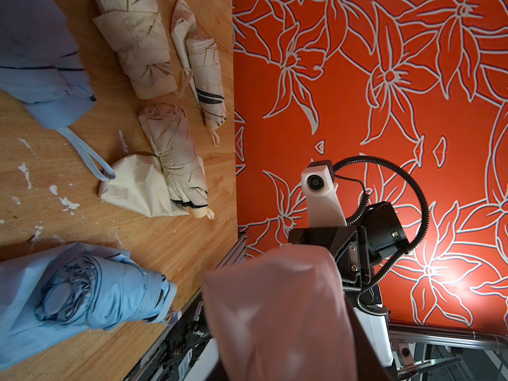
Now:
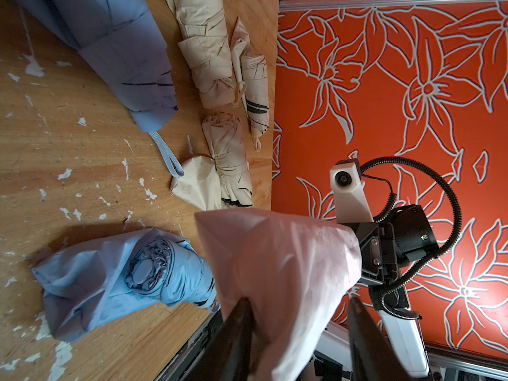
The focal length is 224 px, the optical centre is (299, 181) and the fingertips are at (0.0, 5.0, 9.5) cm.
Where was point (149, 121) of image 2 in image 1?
[53, 115]
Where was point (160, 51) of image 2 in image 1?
[55, 26]
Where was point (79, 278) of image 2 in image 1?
out of view
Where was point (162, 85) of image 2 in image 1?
[64, 69]
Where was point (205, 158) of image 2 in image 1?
[142, 157]
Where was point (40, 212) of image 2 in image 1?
out of view
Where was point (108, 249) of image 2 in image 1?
out of view
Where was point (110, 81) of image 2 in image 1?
out of view
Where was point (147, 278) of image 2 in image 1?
[63, 306]
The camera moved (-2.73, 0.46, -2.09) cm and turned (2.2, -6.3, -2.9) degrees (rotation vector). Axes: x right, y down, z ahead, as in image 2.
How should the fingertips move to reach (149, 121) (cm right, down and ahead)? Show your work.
Same point in image 1: (53, 115)
Lens distortion: small
Corrected for the turn = (53, 115) rotated by (-2.2, 6.3, 2.9) degrees = (107, 120)
Parallax in x = 107 - 149 = -42 px
Pixels from centre = 107 - 299 = -192 px
Depth = (focal length * move right - pixels from centre * move ahead) / parallax = (224 * (-2.73) - (-192) * (-2.09)) / (-42) = (-611.52 - 401.28) / (-42) = -1012.8 / (-42) = 24.1 cm
Right of the camera ~ -16.3 cm
Down from the camera ~ -6.0 cm
From the fingertips = (right, down, depth) - fingertips = (-16.3, -6.0, 24.1) - (0.0, 5.0, 9.5) = (-16.3, -11.0, 14.6) cm
Would the fingertips close on that exact spot? no
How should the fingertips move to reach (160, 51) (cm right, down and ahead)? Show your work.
Same point in image 1: (55, 26)
Lens distortion: small
Corrected for the turn = (55, 26) rotated by (-2.2, 6.3, 2.9) degrees = (115, 43)
Parallax in x = 115 - 160 = -45 px
Pixels from centre = 115 - 299 = -184 px
Depth = (focal length * move right - pixels from centre * move ahead) / parallax = (224 * (-2.73) - (-184) * (-2.09)) / (-45) = (-611.52 - 384.56) / (-45) = -996.08 / (-45) = 22.1 cm
Right of the camera ~ -13.7 cm
Down from the camera ~ -12.0 cm
From the fingertips = (right, down, depth) - fingertips = (-13.7, -12.0, 22.1) - (0.0, 5.0, 9.5) = (-13.7, -17.0, 12.6) cm
Would the fingertips close on that exact spot? no
